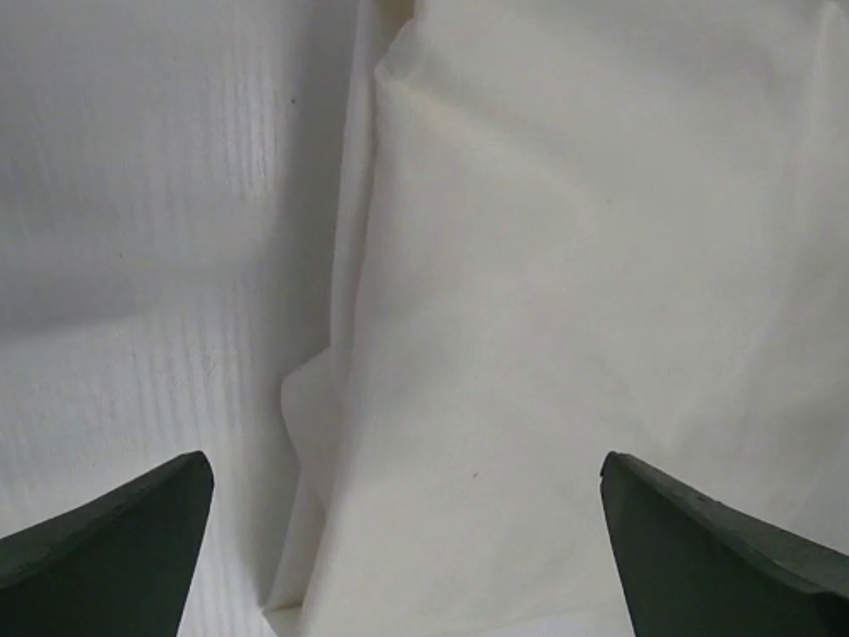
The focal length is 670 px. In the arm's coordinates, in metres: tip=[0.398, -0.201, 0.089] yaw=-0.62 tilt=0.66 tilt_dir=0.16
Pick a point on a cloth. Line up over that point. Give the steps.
Cloth: at (646, 202)
Going straight down, the gripper lands at: (281, 367)
Offset right in the image ≈ 0.119 m
Offset up in the image ≈ 0.045 m
Image right, in the arm's axes = (cos(yaw), sin(yaw)) = (cos(-0.62), sin(-0.62)) = (0.814, -0.581)
Image up, in the arm's axes = (-sin(yaw), cos(yaw)) = (0.581, 0.814)
Move = offset right * image right + offset up * image up = 0.119 * (0.814, -0.581) + 0.045 * (0.581, 0.814) = (0.123, -0.033) m
New position = tip + move = (0.398, -0.201) + (0.123, -0.033) = (0.521, -0.234) m
Distance to move = sqrt(0.123^2 + (-0.033)^2) = 0.127 m
Lined up already (within 0.02 m)? 0.127 >= 0.02, so no
